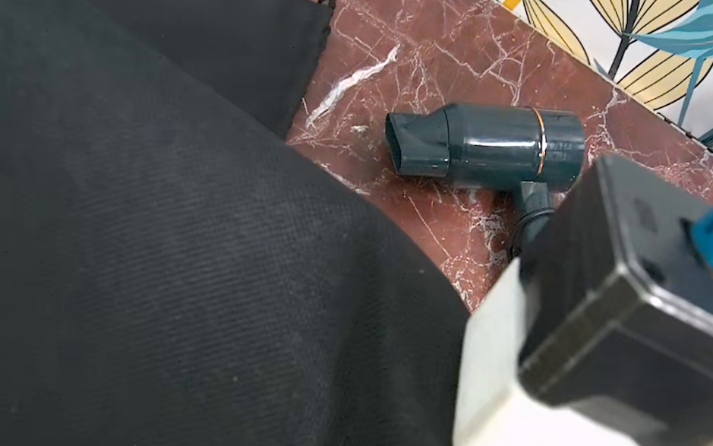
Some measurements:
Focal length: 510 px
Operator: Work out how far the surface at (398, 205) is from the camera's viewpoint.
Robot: 16.9 inches
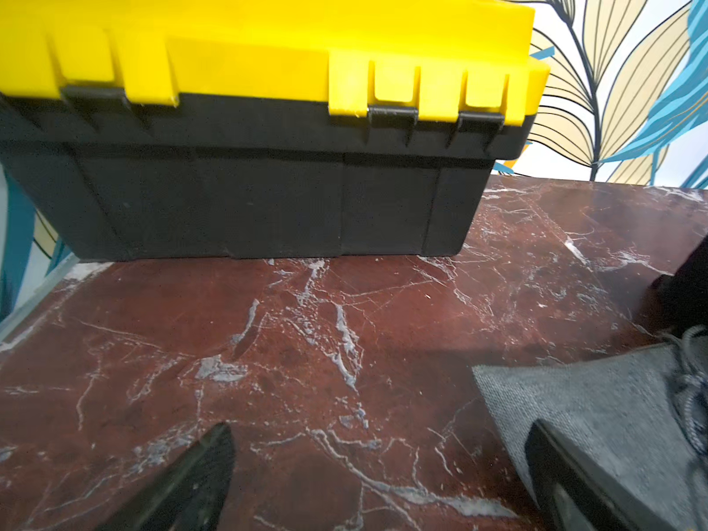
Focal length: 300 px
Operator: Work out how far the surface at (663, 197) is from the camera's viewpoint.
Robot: 15.6 inches
